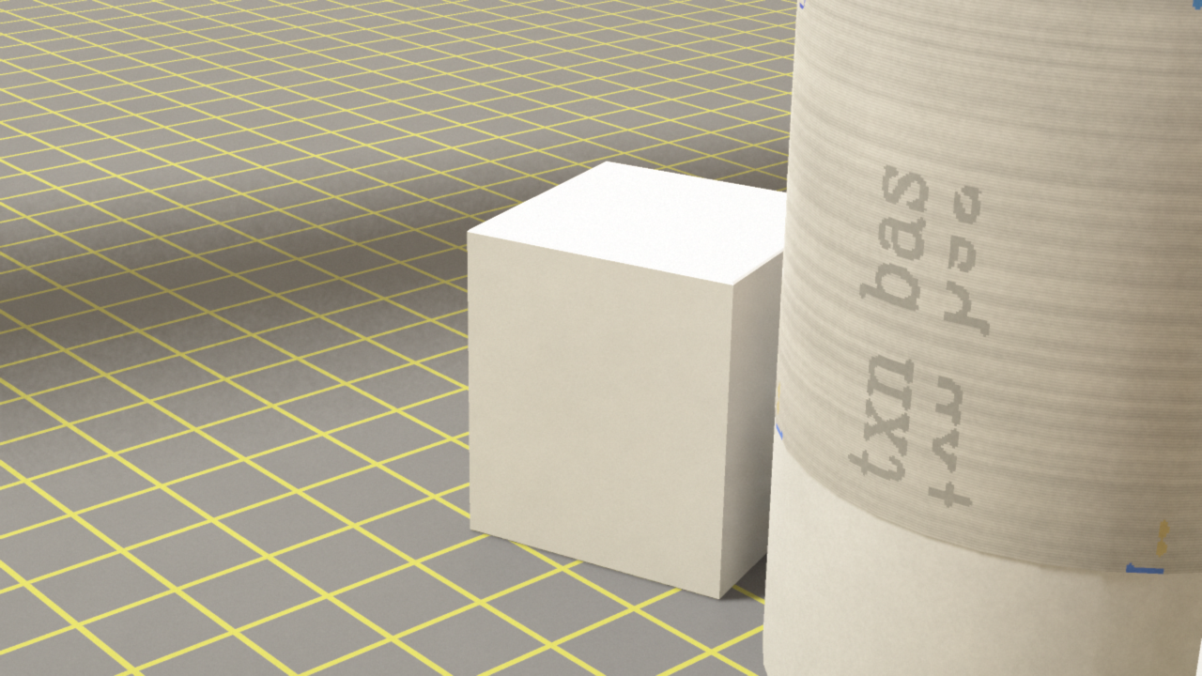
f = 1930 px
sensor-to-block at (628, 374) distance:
31.0 centimetres
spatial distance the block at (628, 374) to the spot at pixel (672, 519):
2.5 centimetres
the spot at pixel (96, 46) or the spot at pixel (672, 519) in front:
the spot at pixel (672, 519)
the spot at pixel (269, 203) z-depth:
50.7 centimetres
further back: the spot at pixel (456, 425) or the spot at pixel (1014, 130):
the spot at pixel (456, 425)
